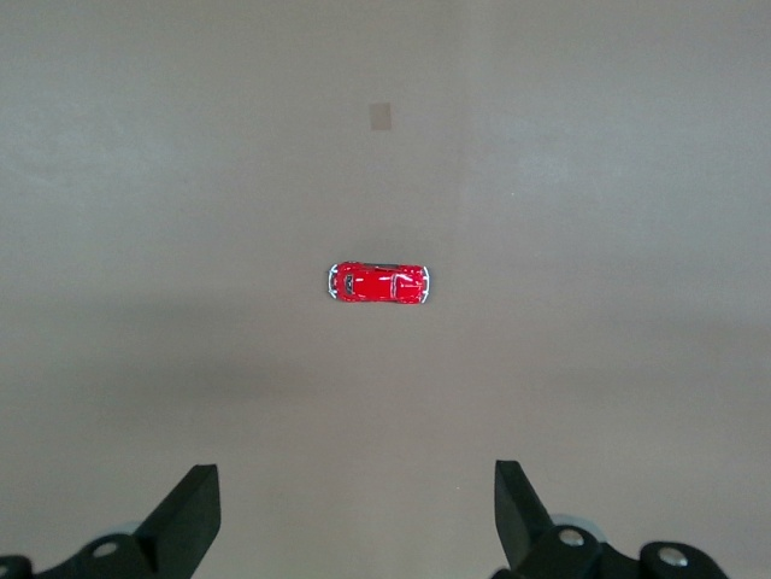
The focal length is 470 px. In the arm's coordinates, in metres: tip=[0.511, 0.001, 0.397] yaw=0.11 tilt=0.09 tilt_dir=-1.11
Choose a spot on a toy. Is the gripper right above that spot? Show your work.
Toy: pixel (378, 284)
Spot straight below the gripper: (370, 292)
Gap right in the image ≈ 0.010 m
Gap up in the image ≈ 0.010 m
Image right, in the arm's axes = (cos(yaw), sin(yaw)) = (cos(0.11), sin(0.11)) = (0.994, 0.110)
Image up, in the arm's axes = (-sin(yaw), cos(yaw)) = (-0.110, 0.994)
Move = gap right · image right + gap up · image up = 0.010 · (0.994, 0.110) + 0.010 · (-0.110, 0.994) = (0.009, 0.011) m
New position = tip + move = (0.511, 0.001) + (0.009, 0.011) = (0.520, 0.012) m
Distance to move = √(0.009² + 0.011²) = 0.014 m
Lined up (within 0.02 m)? 0.014 < 0.02, so yes
